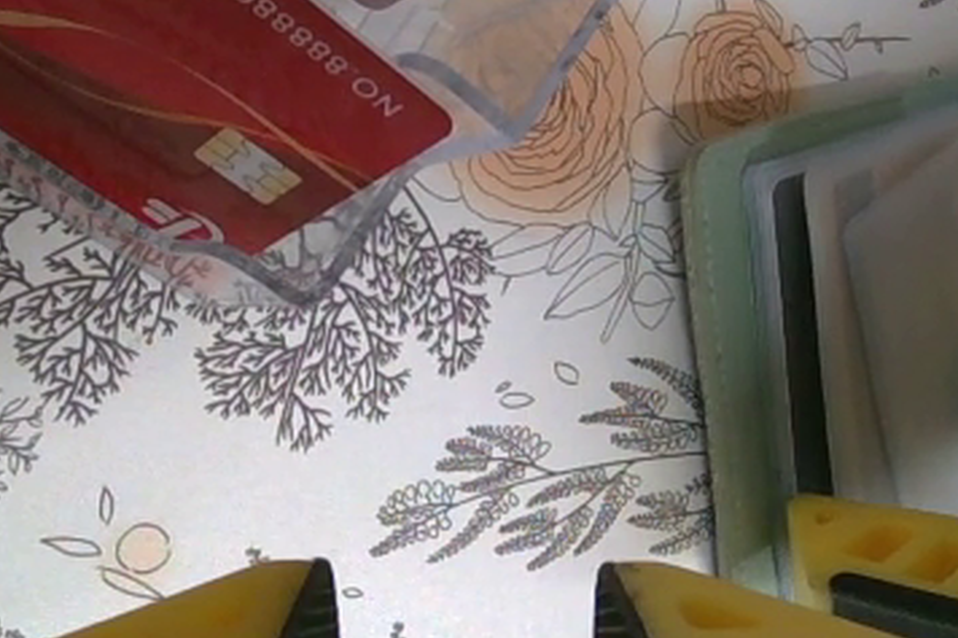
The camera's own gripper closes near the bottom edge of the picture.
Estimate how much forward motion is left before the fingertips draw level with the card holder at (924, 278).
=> Around 0.108 m forward.
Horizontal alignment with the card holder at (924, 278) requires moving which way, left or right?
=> Right!
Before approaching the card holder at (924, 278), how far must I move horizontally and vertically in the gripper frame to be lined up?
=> You'd move 0.090 m right and 0.026 m down.
